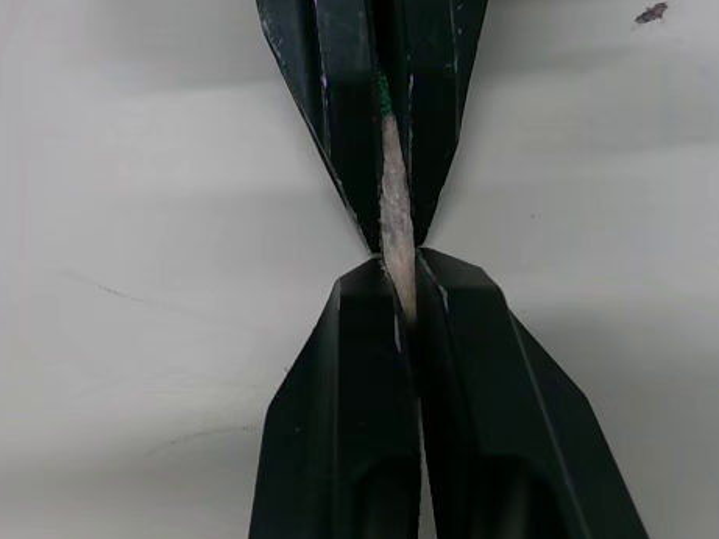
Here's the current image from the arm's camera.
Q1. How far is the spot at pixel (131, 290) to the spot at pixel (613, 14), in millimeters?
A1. Estimated: 105 mm.

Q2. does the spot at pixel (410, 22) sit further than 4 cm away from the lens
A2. Yes

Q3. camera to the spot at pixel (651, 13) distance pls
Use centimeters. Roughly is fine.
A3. I'd estimate 12 cm.

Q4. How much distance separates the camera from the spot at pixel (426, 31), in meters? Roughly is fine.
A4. Maybe 0.09 m.

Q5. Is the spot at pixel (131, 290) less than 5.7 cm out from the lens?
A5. No

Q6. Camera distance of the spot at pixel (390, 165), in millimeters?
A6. I'd estimate 95 mm.

